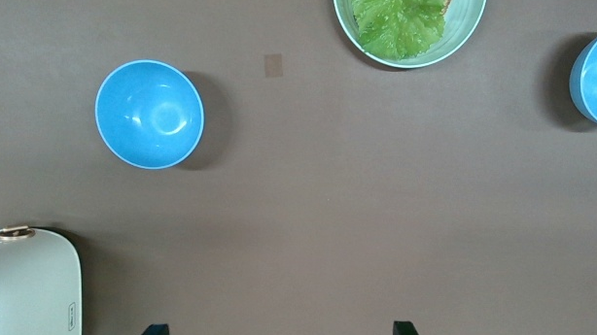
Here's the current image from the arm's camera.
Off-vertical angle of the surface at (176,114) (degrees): 84
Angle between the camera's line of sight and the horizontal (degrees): 82
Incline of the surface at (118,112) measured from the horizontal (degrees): 60
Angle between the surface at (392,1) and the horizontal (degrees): 4
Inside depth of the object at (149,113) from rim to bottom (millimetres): 49
